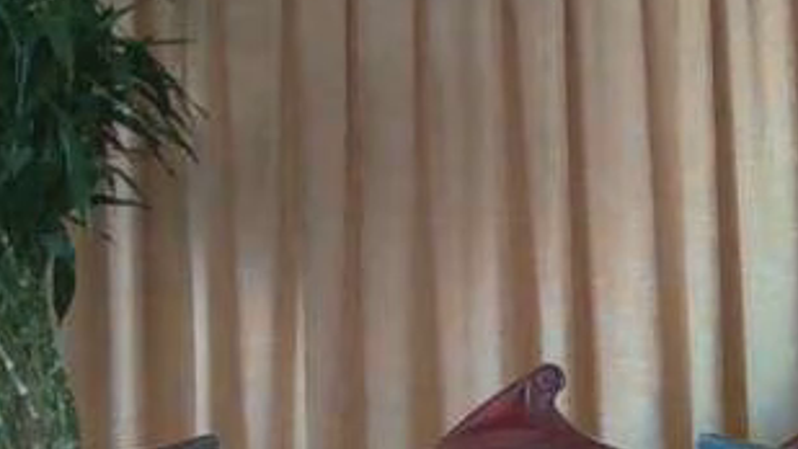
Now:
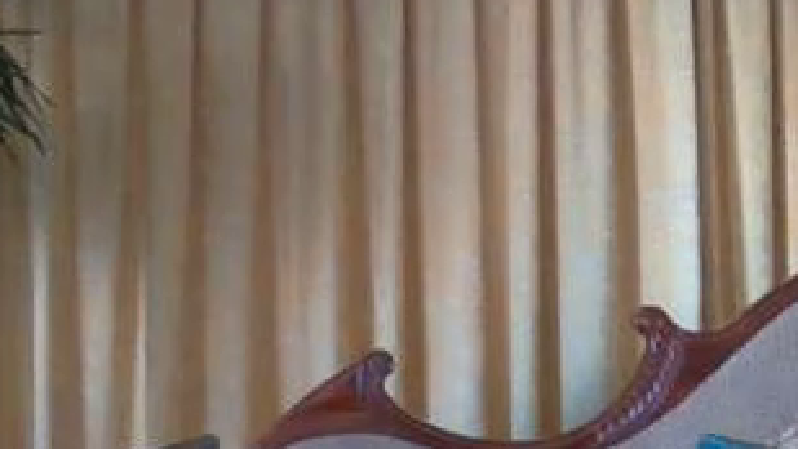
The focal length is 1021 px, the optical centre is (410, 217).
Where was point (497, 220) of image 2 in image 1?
[671, 223]
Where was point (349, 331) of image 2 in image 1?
[516, 344]
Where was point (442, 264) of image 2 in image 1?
[613, 271]
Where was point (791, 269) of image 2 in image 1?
out of view
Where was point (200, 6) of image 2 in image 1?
[352, 10]
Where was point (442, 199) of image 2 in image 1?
[611, 202]
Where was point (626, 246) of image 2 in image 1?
out of view
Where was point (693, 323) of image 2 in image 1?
out of view
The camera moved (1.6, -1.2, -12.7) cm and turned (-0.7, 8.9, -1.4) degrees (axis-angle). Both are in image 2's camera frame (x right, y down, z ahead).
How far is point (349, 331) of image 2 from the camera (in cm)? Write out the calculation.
Same point in image 1: (516, 344)
Lens distortion: small
With the camera's turn undone = (516, 344) rotated by (0.7, -8.9, 1.4) degrees = (354, 331)
Disparity in x = 354 - 349 = 5 px, too small to triangulate
Depth by eye: about 259.0 cm
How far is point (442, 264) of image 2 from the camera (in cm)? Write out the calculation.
Same point in image 1: (613, 271)
Lens distortion: small
With the camera's turn undone = (613, 271) rotated by (0.7, -8.9, 1.4) degrees = (451, 261)
Disparity in x = 451 - 442 = 9 px, too small to triangulate
Depth by eye: about 259.6 cm
